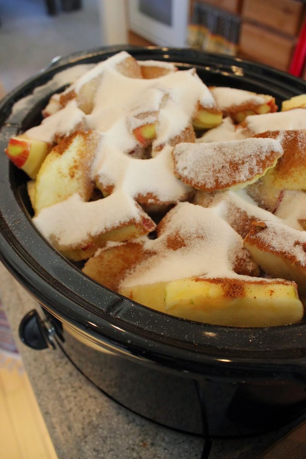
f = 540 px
the apple slice at <235, 301> → the peeled apple wedge at <66, 171> length: 13.8 cm
distance from the spot at pixel <230, 111> to the spot at pixel <125, 187>: 11.6 cm
camera-to-peeled apple wedge at <66, 171> distance: 34.0 cm
sensor-to-apple slice at <235, 301> distance: 27.0 cm
